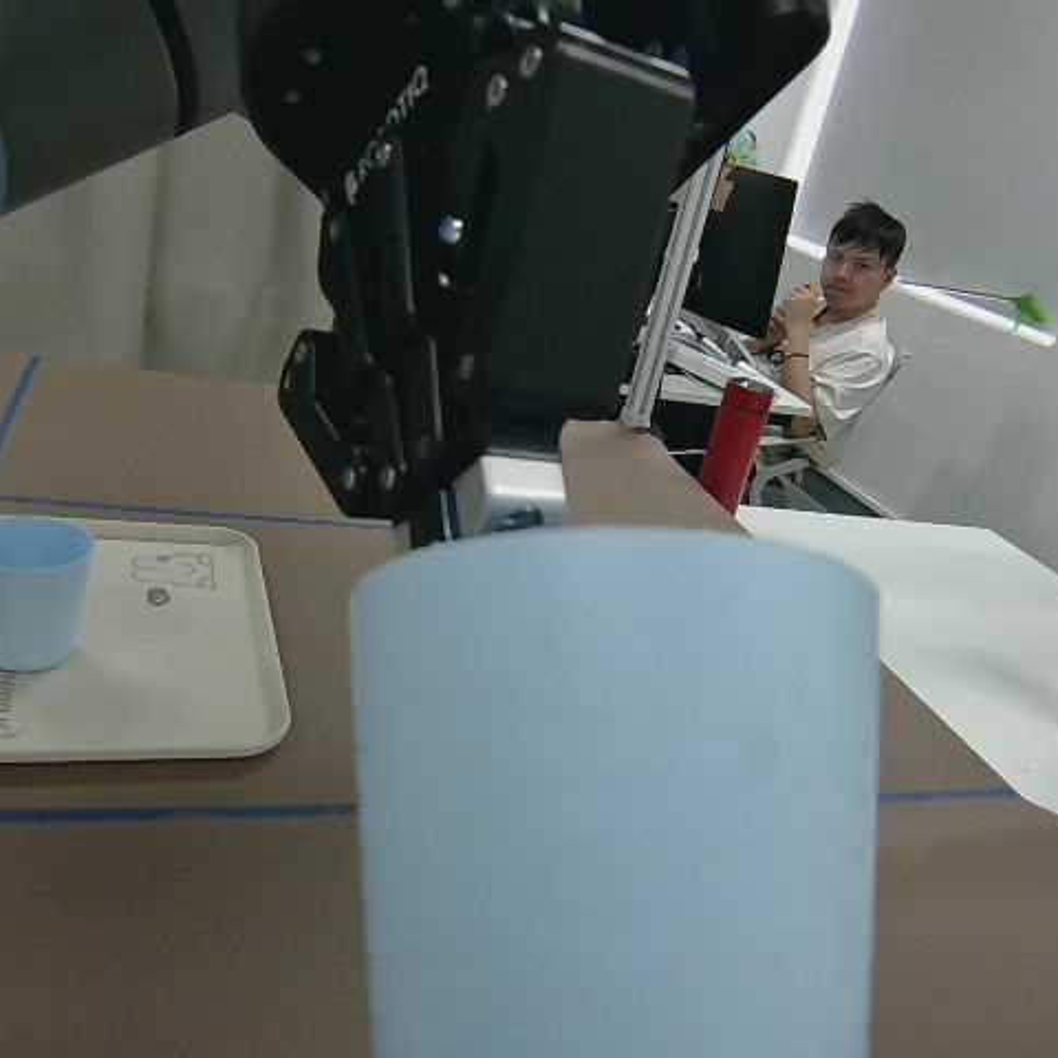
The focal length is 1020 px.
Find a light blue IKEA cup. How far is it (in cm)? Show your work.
Location: (25, 560)
Edge pixels: (28, 516), (28, 671)
Span in the image = 671 - 516 = 155 px
Actual span ≈ 10.5 cm
Distance = focal length × actual span / span in the image = 1020 × 10.5 / 155 = 69.1 cm
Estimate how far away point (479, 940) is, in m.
0.13
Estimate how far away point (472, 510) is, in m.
0.18
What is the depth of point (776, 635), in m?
0.13
